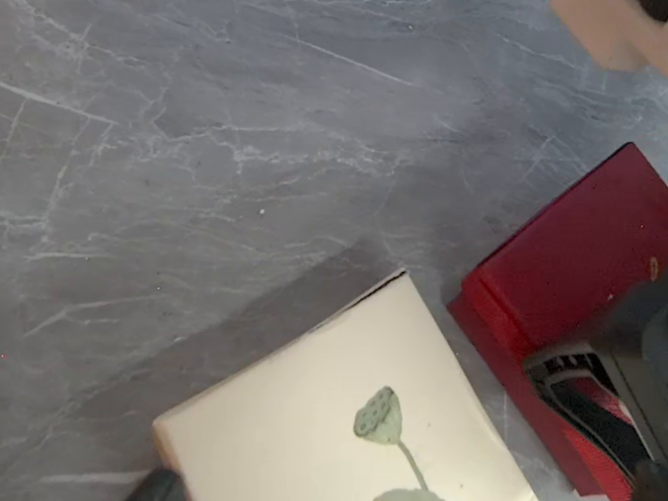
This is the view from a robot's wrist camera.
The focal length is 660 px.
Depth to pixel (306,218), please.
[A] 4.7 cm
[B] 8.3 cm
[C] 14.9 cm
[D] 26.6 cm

[D] 26.6 cm

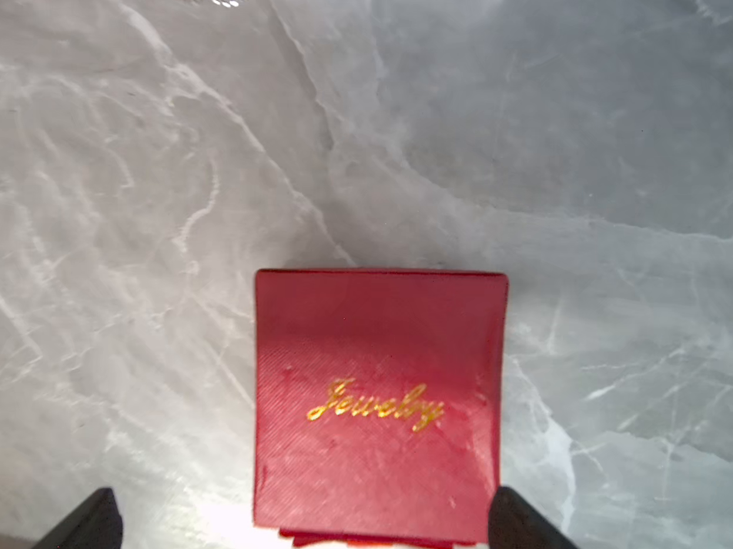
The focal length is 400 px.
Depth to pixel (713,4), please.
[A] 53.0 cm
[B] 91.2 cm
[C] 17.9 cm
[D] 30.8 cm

[C] 17.9 cm

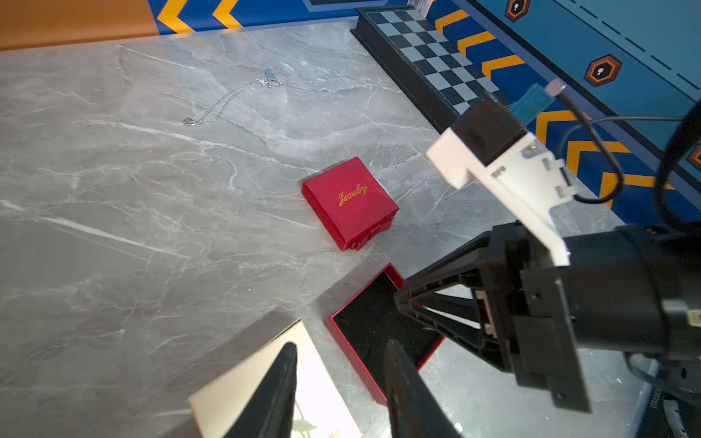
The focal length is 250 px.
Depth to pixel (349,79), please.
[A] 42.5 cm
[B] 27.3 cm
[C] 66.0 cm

[A] 42.5 cm

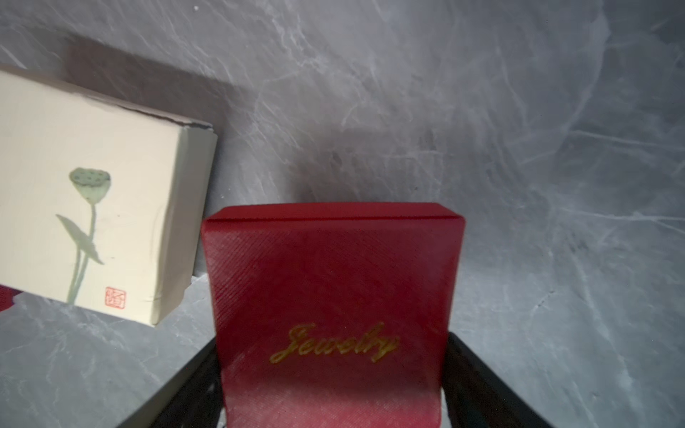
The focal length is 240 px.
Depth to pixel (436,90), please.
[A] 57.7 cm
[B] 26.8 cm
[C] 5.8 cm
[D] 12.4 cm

[D] 12.4 cm

